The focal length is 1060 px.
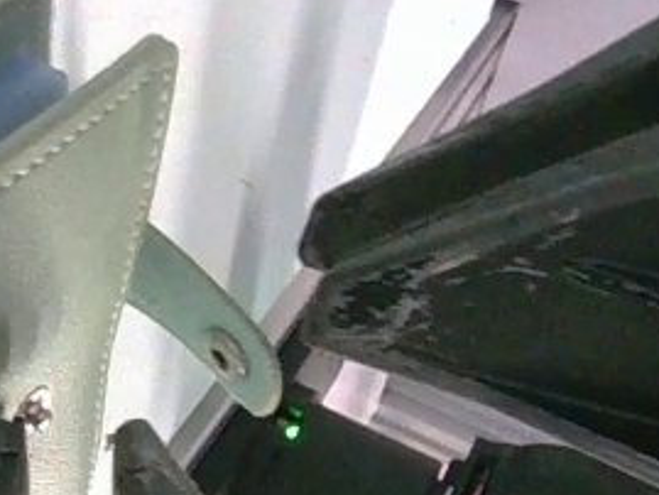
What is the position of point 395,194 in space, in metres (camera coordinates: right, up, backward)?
(0.009, 0.008, -0.171)

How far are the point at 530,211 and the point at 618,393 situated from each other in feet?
0.103

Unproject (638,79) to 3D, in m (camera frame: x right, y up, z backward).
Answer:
(0.042, 0.024, -0.168)

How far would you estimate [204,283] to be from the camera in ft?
0.556

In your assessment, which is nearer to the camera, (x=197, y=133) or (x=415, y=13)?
(x=197, y=133)

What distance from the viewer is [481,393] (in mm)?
161

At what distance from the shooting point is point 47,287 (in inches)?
5.23

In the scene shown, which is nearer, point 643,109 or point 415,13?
point 643,109

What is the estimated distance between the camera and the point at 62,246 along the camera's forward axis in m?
0.131

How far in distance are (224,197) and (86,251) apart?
0.128 metres

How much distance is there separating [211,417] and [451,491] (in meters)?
0.091

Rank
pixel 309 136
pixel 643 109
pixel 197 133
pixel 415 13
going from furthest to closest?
pixel 415 13 → pixel 309 136 → pixel 197 133 → pixel 643 109

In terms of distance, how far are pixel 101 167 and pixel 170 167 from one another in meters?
0.091

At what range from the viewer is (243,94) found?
249 mm

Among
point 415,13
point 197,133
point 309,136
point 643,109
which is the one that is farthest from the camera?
point 415,13

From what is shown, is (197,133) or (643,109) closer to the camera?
(643,109)

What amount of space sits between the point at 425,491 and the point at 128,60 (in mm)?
266

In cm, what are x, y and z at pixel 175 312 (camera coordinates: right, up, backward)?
(-2.6, -1.1, -17.3)

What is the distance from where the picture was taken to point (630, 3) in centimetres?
58.1

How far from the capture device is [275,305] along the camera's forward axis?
1.183 feet

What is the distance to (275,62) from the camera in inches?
10.25

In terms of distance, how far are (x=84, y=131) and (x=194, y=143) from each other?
108 mm

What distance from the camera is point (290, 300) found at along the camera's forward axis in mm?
368
